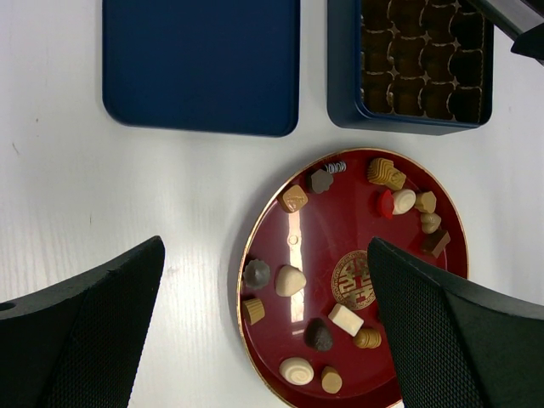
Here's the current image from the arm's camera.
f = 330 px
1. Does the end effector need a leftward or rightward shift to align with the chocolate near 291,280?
right
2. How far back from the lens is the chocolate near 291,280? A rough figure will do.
344mm
